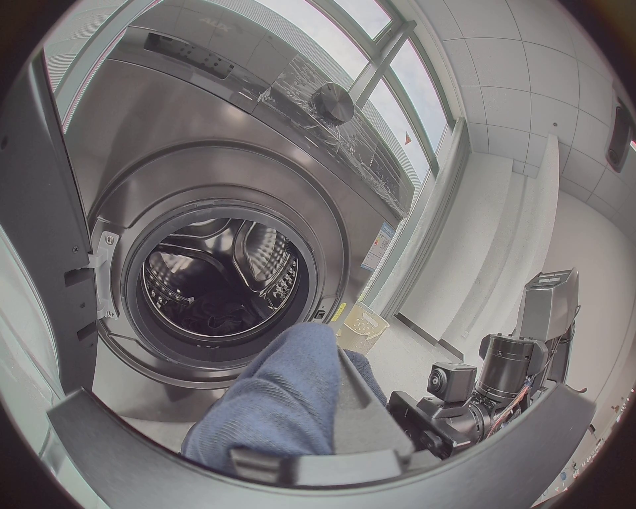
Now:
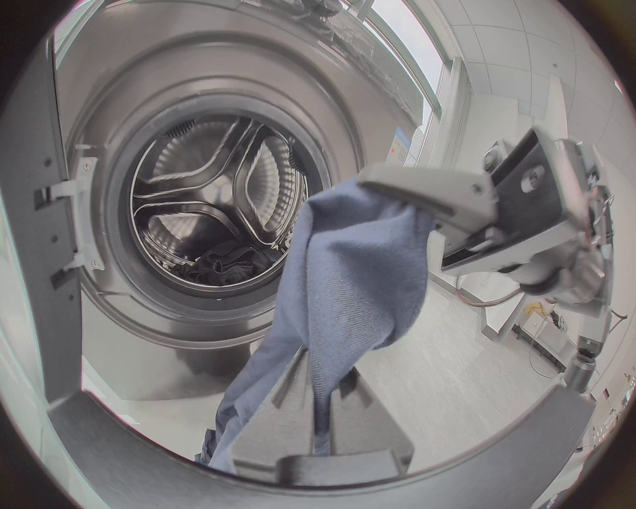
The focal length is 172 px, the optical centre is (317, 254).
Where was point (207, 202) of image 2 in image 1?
[208, 252]
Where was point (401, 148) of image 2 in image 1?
[384, 239]
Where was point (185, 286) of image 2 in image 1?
[180, 333]
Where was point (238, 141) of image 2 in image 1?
hidden
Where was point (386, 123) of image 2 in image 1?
[372, 222]
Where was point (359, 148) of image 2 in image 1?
[345, 245]
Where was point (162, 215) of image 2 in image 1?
[163, 253]
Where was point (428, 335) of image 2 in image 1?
[399, 387]
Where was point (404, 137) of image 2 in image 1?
[389, 229]
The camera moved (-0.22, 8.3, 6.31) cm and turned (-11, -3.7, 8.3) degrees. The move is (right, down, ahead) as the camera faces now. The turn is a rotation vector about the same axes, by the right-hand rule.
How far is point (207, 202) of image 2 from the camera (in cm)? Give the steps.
Match in image 1: (208, 252)
Lens distortion: too large to triangulate
Depth ≈ 39.6 cm
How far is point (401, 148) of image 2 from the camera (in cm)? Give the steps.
Match in image 1: (384, 239)
Lens distortion: too large to triangulate
Depth ≈ 28.8 cm
